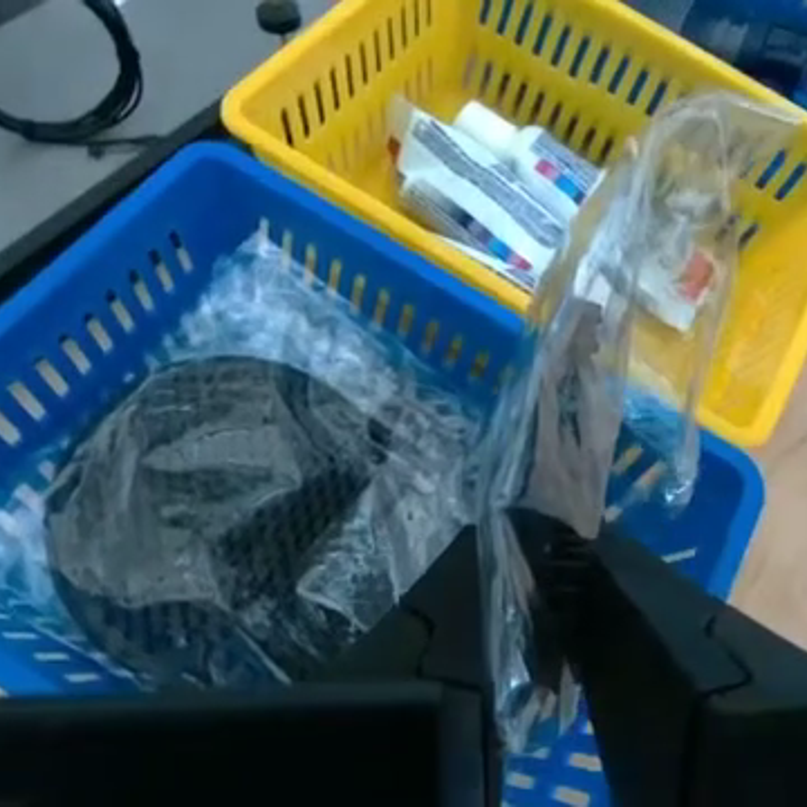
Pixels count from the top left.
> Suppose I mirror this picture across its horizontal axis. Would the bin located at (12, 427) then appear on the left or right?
left
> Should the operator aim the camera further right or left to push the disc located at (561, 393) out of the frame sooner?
left
